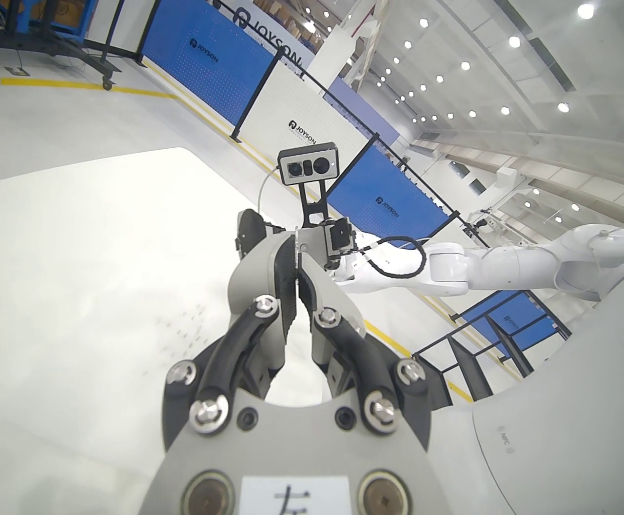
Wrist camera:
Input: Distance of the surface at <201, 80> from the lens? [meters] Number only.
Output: 2.869
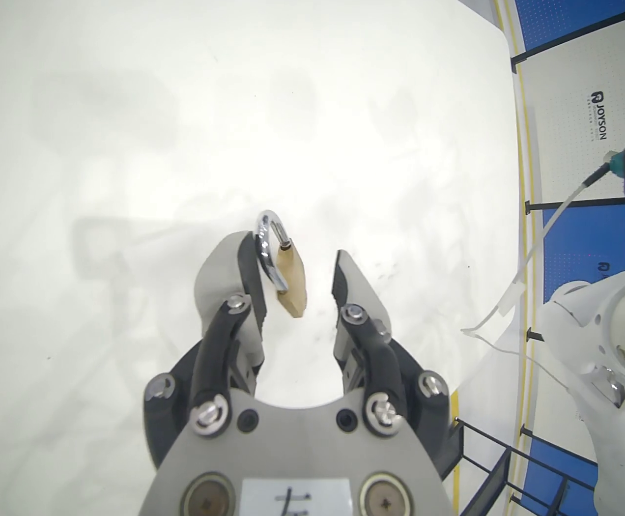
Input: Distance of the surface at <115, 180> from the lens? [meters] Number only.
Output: 0.121
